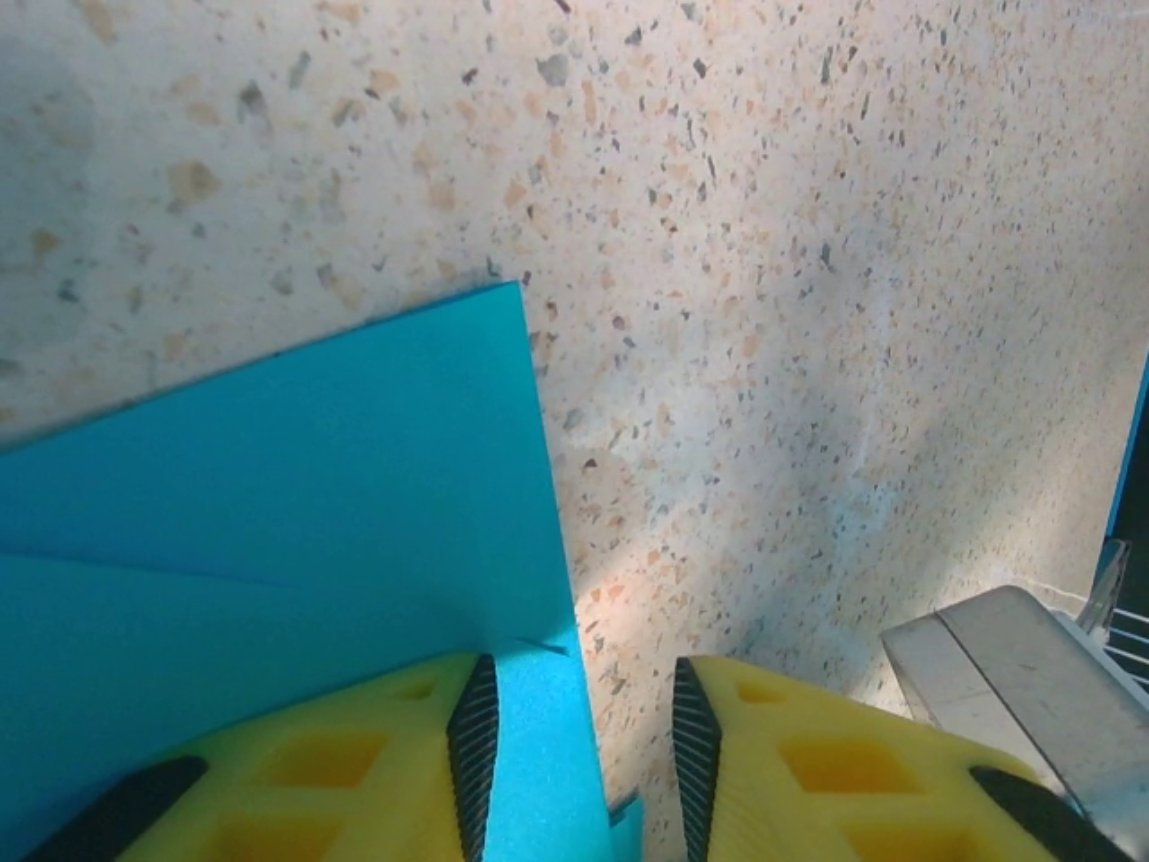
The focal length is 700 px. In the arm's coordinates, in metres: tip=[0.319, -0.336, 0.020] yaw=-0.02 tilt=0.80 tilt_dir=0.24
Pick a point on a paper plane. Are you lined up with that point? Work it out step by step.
Paper plane: at (270, 521)
Where the gripper would land if lowered straight down: (536, 655)
Gap right in the image: about -0.034 m
Gap up in the image: about 0.031 m
Image right, in the arm's axes = (cos(yaw), sin(yaw)) = (cos(-0.02), sin(-0.02)) = (1.000, -0.020)
Image up, in the arm's axes = (-sin(yaw), cos(yaw)) = (0.020, 1.000)
Move = gap right * image right + gap up * image up = -0.034 * (1.000, -0.020) + 0.031 * (0.020, 1.000) = (-0.033, 0.032) m
Goal = tip + move = (0.319, -0.336) + (-0.033, 0.032) = (0.286, -0.304) m
Distance to move = sqrt((-0.033)^2 + 0.032^2) = 0.046 m
Lined up (within 0.02 m)? 0.046 >= 0.02, so no
